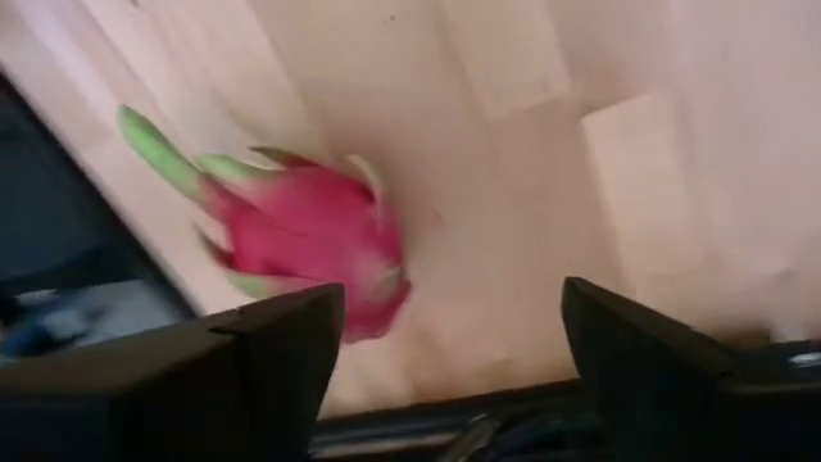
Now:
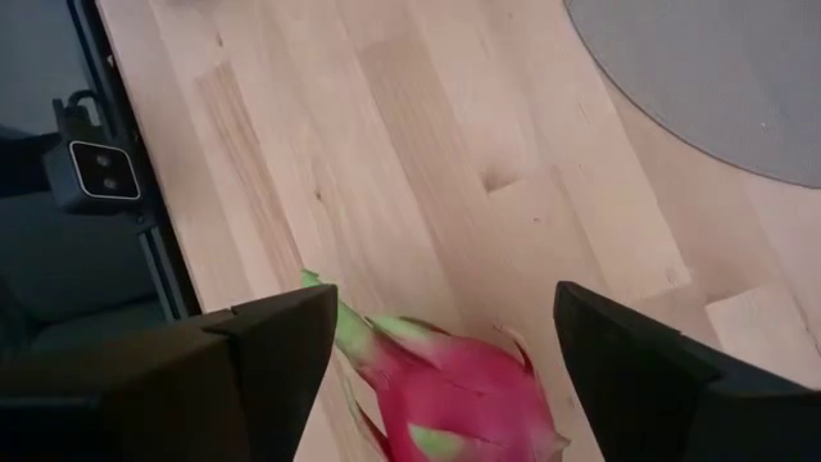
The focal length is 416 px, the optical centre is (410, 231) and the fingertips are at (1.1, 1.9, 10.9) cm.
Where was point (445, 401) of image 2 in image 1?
[269, 238]
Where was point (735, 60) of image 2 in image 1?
out of view
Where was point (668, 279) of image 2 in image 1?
[544, 88]
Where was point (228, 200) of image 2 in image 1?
[34, 17]
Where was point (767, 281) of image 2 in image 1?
[654, 88]
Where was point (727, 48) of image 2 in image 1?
out of view
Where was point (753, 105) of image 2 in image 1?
out of view
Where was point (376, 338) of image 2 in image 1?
[206, 181]
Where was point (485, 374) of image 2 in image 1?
[310, 213]
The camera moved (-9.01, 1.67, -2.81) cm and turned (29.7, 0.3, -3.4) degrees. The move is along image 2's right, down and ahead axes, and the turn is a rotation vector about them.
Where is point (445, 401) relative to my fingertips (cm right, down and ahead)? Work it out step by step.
In image 1: (269, 238)
Lens distortion: small
With the camera's turn undone = (269, 238) rotated by (-29.7, -0.3, 3.4) degrees = (237, 467)
Shift in x = 237 - 445 = -208 px
Pixels from centre = 237 - 410 = -173 px
Depth = (focal length × move right - pixels from centre × move ahead) / shift = (416 × (-9.01) - (-173) × (-2.81)) / (-208) = (-3748.16 - 486.13) / (-208) = -4234.29 / (-208) = 20.4 cm
Right of the camera = (x - centre x) × depth / focal length = (445 - 410) × 20.4 / 416 = 1.7 cm
Down from the camera = (y - centre y) × depth / focal length = (401 - 231) × 20.4 / 416 = 8.3 cm
Offset = (right, down, depth) - fingertips = (1.7, 8.3, 20.4) - (1.1, 1.9, 10.9) = (0.6, 6.4, 9.5) cm
Would the fingertips close on that exact spot? no
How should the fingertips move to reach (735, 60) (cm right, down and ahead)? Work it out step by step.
In image 1: out of view, so can't triangulate
Depth ≈ 24.8 cm
Right of the camera ≈ 19.7 cm
Down from the camera ≈ -10.3 cm
Offset = (right, down, depth) - fingertips = (19.7, -10.3, 24.8) - (1.1, 1.9, 10.9) = (18.6, -12.2, 13.9) cm
Would the fingertips close on that exact spot? no
